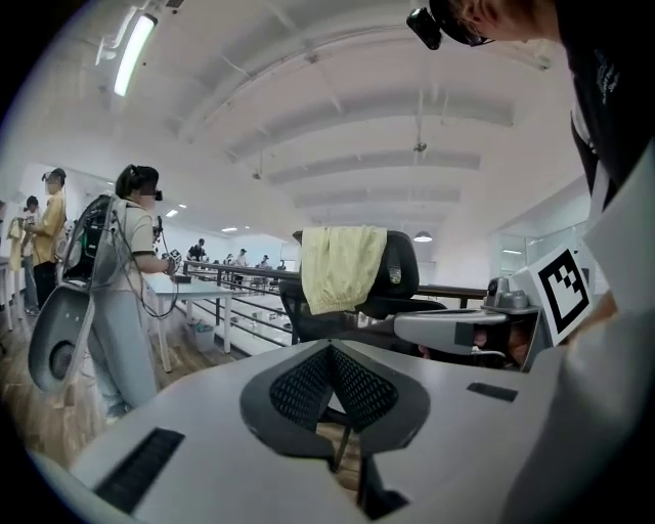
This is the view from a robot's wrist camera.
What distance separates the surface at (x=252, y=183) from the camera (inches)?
Its depth is about 147.8 in.
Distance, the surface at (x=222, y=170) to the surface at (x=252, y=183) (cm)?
89.6 cm
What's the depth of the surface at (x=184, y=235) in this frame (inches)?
Somewhere near 124.7 in.
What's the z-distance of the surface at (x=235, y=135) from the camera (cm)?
Depth: 229.6 cm.
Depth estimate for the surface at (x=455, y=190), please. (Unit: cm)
About 300.7 cm.
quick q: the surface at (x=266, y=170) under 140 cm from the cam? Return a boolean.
False
